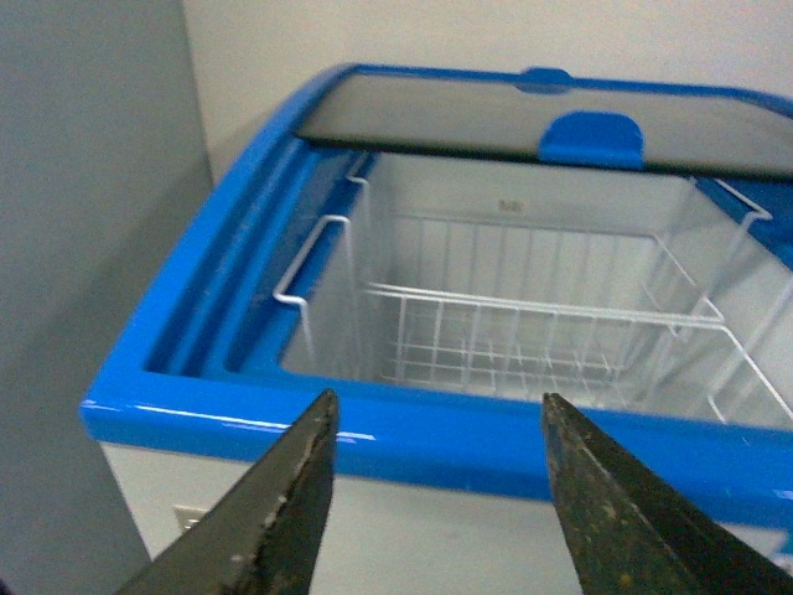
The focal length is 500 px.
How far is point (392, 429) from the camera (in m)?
0.210
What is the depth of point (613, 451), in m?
0.080
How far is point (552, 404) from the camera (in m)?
0.096
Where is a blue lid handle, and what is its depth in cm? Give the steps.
Position in the image: (601, 139)
Edges: (543, 136), (643, 142)
Size in pixels = √((643 − 543)² + (142 − 136)²) = 100 px
Physical size ≈ 7.6 cm
Distance from the camera = focal length × physical size / size in pixels = 500 × 7.6 / 100 = 38.0 cm
